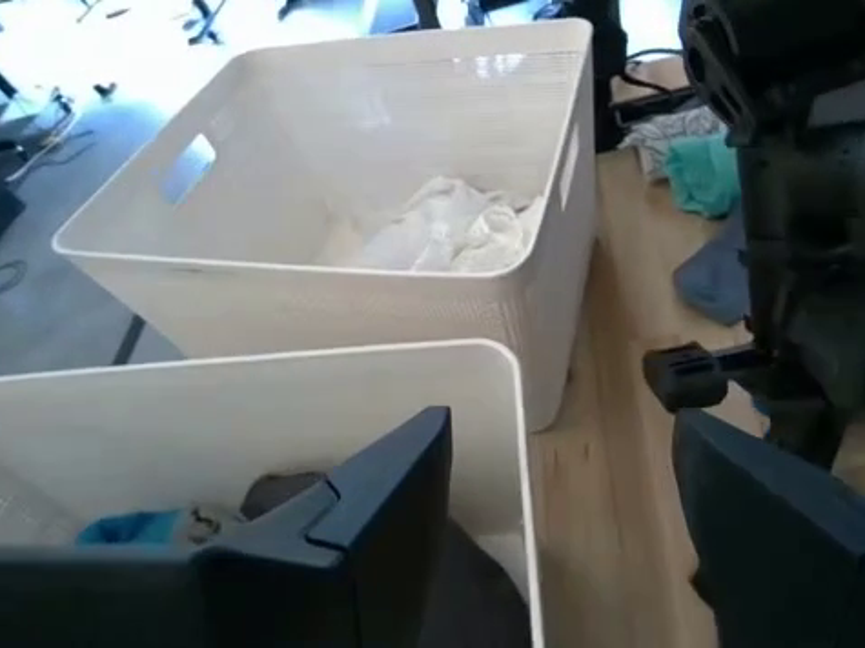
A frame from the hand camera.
The side of the gripper that the white garment @ (461, 230) is on is the left.
Measured from the fingertips, the black garment @ (478, 610) is 26.8 centimeters away.
The range from the camera to the white garment @ (461, 230) is 52.6 centimeters.
